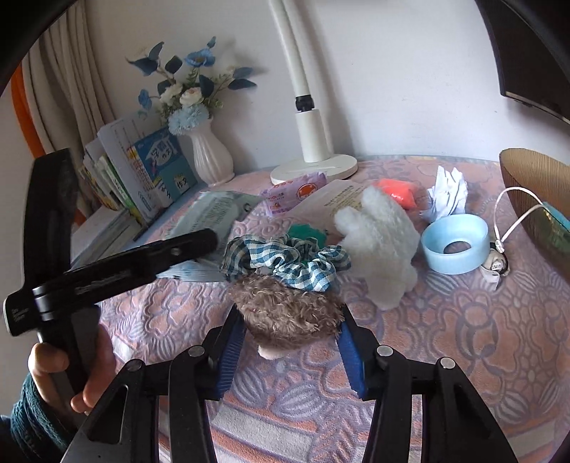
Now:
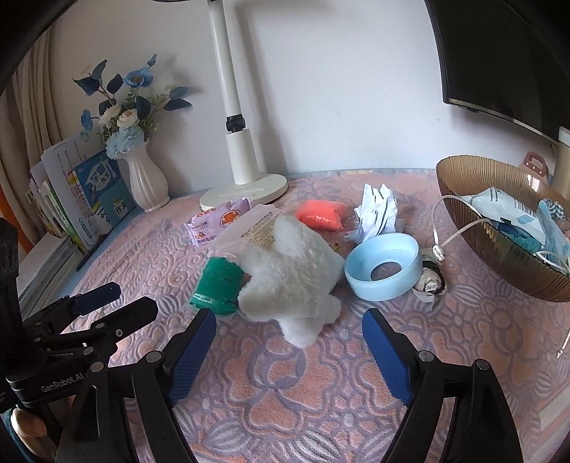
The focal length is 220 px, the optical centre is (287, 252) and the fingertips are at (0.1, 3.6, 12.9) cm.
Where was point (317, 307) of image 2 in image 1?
[404, 270]
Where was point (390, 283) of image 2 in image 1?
[464, 257]
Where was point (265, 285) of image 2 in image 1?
[363, 241]
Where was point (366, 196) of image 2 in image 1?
[439, 177]
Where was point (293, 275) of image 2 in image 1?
[387, 236]
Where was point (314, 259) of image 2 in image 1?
[401, 226]
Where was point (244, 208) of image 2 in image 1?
[320, 182]
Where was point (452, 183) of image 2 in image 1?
[515, 174]
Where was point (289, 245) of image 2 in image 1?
[380, 210]
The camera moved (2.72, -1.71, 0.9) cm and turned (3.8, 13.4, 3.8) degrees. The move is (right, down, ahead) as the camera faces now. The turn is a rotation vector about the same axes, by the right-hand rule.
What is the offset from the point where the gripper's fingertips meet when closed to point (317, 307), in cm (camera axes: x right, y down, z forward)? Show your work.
Match in image 1: (404, 270)
Lens distortion: too large to triangulate
Estimated depth ≈ 14.3 cm
Right of the camera = (x - centre x) · depth / focal length = (317 - 287) · 14.3 / 220 = 1.9 cm
Down from the camera = (y - centre y) · depth / focal length = (307 - 252) · 14.3 / 220 = 3.6 cm
Offset = (right, down, depth) - fingertips = (1.9, 3.6, 14.3) - (0.1, 3.6, 12.9) = (1.8, 0.0, 1.4) cm
If I closed now, would that point be between the fingertips? maybe
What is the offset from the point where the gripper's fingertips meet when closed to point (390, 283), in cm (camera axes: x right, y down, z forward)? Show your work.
Match in image 1: (464, 257)
Lens distortion: too large to triangulate
Estimated depth ≈ 14.3 cm
Right of the camera ≈ 7.3 cm
Down from the camera ≈ 2.2 cm
Offset = (right, down, depth) - fingertips = (7.3, 2.2, 14.3) - (0.1, 3.6, 12.9) = (7.2, -1.4, 1.4) cm
If I closed now, would that point be between the fingertips? no
